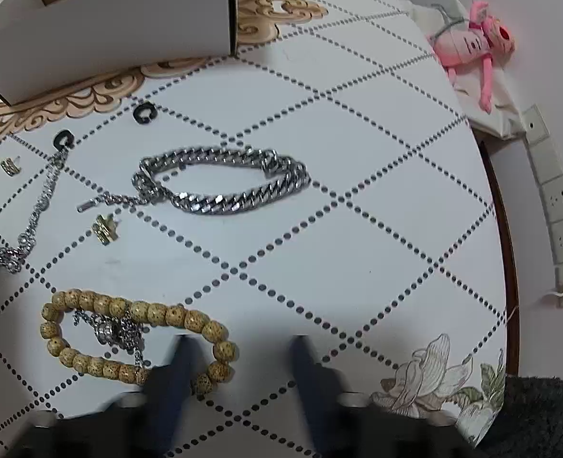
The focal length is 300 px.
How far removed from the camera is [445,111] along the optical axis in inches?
7.05

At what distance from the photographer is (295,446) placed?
0.108m

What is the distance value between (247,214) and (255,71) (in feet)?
0.313

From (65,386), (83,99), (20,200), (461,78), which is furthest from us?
(461,78)

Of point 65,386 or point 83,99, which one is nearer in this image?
point 65,386

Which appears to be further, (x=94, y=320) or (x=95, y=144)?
(x=95, y=144)

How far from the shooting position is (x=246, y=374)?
0.115 meters

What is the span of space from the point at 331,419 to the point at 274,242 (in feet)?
0.271

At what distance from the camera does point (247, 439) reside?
106mm

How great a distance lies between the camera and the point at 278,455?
10.6 centimetres

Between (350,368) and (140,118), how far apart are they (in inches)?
6.60

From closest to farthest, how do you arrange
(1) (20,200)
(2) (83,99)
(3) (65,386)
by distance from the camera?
(3) (65,386) → (1) (20,200) → (2) (83,99)

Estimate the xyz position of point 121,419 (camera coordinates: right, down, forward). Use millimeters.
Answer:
(-40, 48, 55)

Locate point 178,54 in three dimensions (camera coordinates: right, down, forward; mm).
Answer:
(-60, -113, 157)

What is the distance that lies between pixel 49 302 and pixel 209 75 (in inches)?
6.17

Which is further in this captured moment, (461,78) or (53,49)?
(461,78)

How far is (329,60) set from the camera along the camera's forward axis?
0.176 m

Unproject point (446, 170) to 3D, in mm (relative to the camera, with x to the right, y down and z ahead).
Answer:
(104, -39, 162)

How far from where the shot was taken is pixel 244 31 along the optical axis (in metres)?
0.176

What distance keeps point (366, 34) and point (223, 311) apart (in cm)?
22.7

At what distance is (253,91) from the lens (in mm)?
159

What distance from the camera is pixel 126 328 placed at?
0.113m

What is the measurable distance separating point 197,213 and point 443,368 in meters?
0.149
